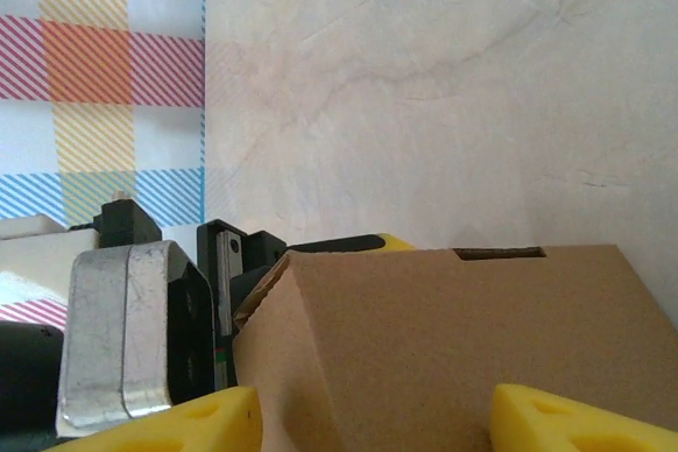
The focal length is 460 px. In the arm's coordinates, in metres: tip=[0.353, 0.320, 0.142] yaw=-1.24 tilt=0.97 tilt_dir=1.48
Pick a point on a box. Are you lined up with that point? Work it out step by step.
Box: at (376, 357)
Where the gripper would land, going straight down: (600, 324)
Error right in the image ≈ -0.002 m
Error up in the image ≈ 0.010 m (measured parallel to the ground, though from here the point appears below the landing spot)
Image right, in the arm's axes = (cos(yaw), sin(yaw)) = (cos(-1.24), sin(-1.24)) = (0.325, -0.946)
Image up, in the arm's axes = (-sin(yaw), cos(yaw)) = (0.946, 0.325)
Move = error right × image right + error up × image up = -0.002 × (0.325, -0.946) + 0.010 × (0.946, 0.325) = (0.009, 0.005) m
New position = tip + move = (0.353, 0.320) + (0.009, 0.005) = (0.362, 0.325) m
Distance to move = √(0.009² + 0.005²) = 0.010 m
Lined up (within 0.02 m)? 0.010 < 0.02, so yes
